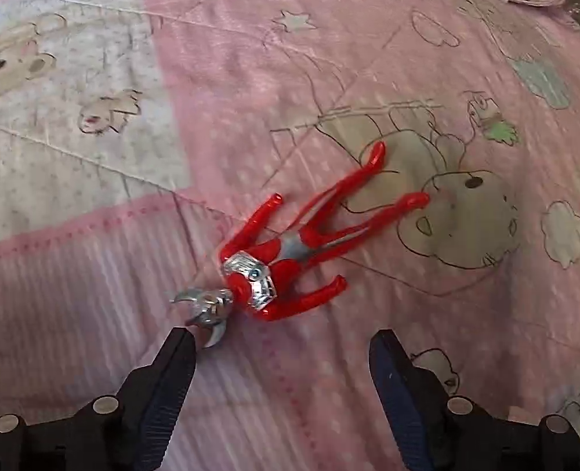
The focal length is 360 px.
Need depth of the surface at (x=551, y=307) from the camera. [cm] around 17.2 centimetres
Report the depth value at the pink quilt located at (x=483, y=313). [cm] around 16.1 centimetres
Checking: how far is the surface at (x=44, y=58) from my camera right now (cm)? around 17.0 centimetres
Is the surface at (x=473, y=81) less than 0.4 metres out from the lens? yes
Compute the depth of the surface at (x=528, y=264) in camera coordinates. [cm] around 17.9 centimetres
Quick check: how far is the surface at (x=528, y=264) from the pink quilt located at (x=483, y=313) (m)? around 0.053 metres
